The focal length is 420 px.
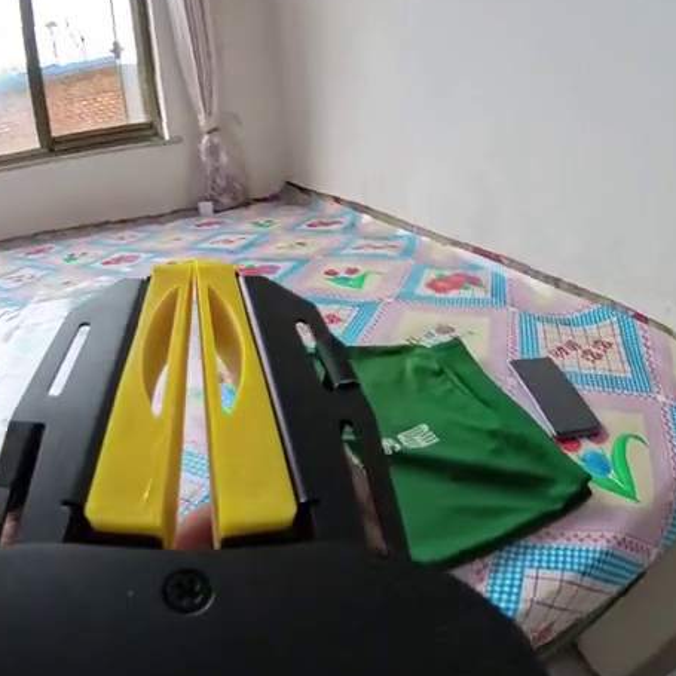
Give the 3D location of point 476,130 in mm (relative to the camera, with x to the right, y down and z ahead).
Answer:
(457, -601, 1180)

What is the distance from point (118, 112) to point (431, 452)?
2632 millimetres

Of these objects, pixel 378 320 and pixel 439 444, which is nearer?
pixel 439 444

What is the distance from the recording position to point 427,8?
3.714ft

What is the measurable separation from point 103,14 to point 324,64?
1.52m

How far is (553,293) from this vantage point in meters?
1.10

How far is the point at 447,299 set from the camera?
3.730 feet

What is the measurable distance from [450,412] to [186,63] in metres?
2.29

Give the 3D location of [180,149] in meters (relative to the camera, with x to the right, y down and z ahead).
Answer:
(-0.894, -1.119, 2.175)

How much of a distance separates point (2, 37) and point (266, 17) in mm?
1712

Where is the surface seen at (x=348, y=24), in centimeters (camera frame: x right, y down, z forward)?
(13.5, -131.8, 150.9)

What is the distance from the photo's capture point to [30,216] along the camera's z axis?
1.90 metres

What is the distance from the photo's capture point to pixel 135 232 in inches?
74.63

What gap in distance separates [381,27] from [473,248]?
2.979ft

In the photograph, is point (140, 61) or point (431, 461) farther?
point (140, 61)

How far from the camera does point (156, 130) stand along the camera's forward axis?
219.9 cm

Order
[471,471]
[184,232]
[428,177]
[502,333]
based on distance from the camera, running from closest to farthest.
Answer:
[471,471] < [502,333] < [428,177] < [184,232]

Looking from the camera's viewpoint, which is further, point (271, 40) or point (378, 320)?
point (271, 40)

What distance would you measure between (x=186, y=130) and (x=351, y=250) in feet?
4.69

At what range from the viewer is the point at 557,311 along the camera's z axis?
41.48 inches

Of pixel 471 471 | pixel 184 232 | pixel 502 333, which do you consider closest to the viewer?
pixel 471 471

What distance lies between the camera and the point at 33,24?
62.33 inches

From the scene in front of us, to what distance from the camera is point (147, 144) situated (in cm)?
207.0
